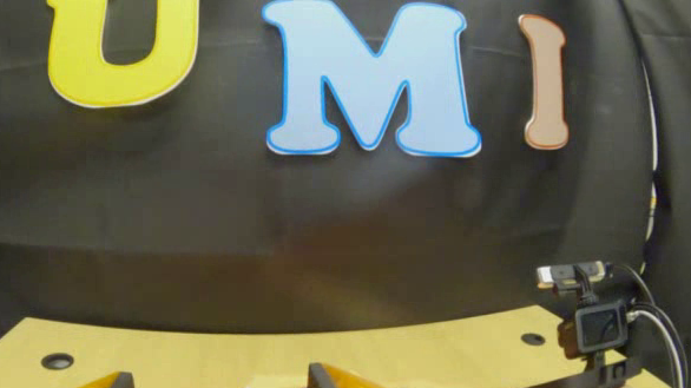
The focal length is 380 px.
Please report the distance between the lens and point (327, 327).
=> 66.2 cm
How far is point (163, 322) from where the picture was taken?
=> 57.9 cm
Tell me the distance from the viewpoint to point (171, 311).
=> 58.1 cm
Where along the depth axis is point (34, 54), counting from the camera?
=> 48.1 cm
What distance is point (248, 362) from the camera at?
=> 51.5 cm
Looking at this photo, what's the depth of point (110, 84)?
=> 53.2 cm
distance camera point (512, 372)
=> 52.0 cm
How far is point (327, 327) to point (512, 372)?
=> 35.8 cm
